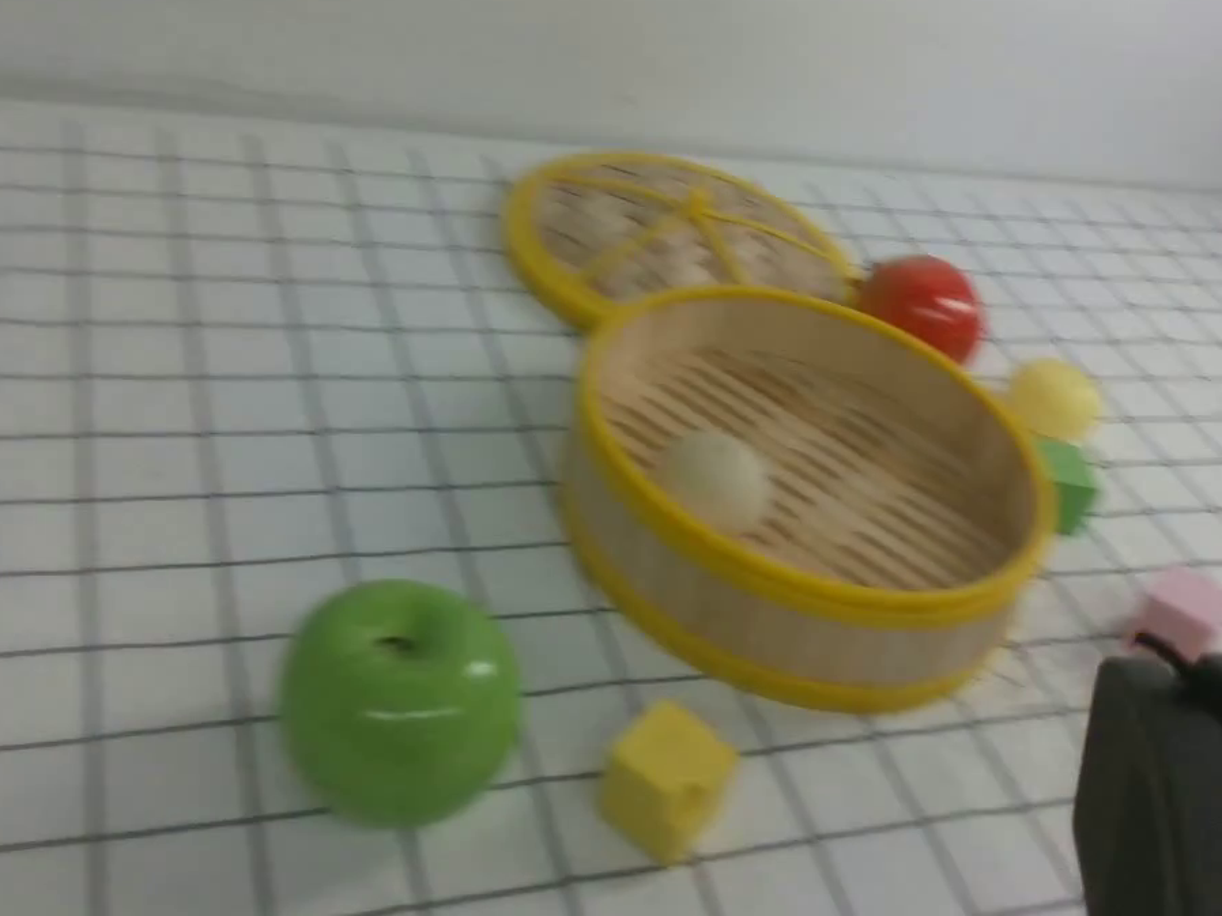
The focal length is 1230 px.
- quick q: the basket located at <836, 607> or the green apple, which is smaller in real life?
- the green apple
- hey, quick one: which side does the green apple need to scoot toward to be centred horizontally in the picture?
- right
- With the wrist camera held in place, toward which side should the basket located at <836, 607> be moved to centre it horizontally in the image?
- left
